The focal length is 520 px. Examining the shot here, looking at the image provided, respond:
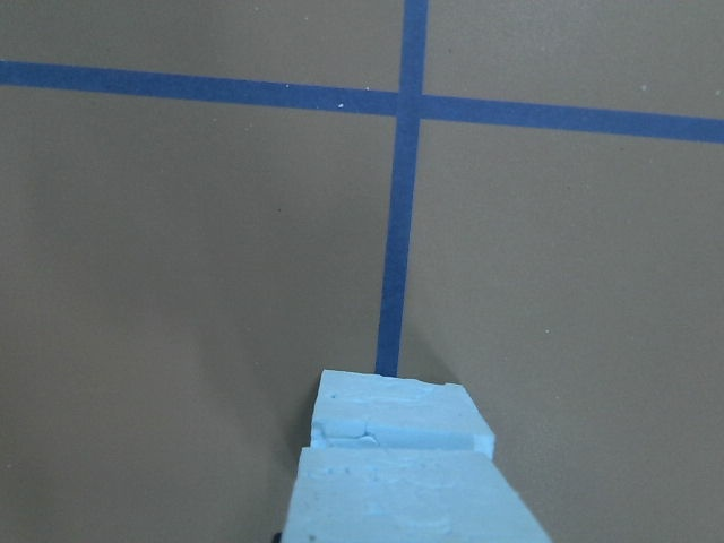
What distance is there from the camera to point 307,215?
226 millimetres

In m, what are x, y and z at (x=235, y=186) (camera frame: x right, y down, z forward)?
(-0.054, -0.037, 0.224)

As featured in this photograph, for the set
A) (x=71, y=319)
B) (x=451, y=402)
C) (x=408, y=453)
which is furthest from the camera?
(x=71, y=319)

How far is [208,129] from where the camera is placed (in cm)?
22.2

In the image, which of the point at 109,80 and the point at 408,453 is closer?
the point at 408,453

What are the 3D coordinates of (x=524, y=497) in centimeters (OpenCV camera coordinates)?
(7.3, 10.1, 23.7)

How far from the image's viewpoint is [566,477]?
23.7 centimetres

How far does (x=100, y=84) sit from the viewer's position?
0.219 m

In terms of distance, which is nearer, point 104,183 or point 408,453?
point 408,453

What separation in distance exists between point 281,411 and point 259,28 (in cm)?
16.4

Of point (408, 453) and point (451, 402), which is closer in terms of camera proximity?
point (408, 453)

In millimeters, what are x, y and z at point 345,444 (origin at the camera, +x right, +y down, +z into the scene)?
(-5, 57, 175)

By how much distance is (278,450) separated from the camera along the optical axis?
234mm

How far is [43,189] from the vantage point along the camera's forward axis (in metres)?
0.223

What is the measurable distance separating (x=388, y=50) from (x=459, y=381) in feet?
0.478

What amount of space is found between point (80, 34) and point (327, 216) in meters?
0.127

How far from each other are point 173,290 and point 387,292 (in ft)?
0.304

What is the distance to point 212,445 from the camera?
23.4cm

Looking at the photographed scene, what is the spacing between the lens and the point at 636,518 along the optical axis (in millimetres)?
239

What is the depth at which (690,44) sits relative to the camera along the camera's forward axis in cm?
22.1

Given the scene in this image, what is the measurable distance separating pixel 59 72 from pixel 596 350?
0.850 feet

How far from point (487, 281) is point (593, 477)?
0.337 ft

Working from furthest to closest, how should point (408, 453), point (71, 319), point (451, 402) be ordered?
point (71, 319)
point (451, 402)
point (408, 453)
